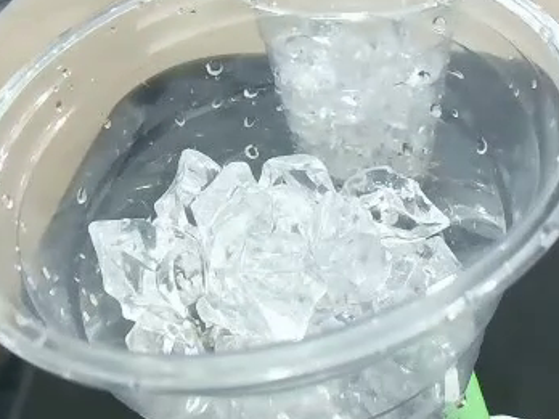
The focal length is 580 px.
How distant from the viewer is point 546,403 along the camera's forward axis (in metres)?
0.18

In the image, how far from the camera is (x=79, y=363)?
61mm

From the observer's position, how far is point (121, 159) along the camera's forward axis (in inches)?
5.06

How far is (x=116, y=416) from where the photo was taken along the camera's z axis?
0.688 ft

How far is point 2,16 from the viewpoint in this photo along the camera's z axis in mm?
542

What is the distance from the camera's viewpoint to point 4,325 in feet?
0.22

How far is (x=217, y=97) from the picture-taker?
138 millimetres

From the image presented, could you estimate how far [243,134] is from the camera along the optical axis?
0.453 feet

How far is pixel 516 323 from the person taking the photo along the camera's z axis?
0.697 feet
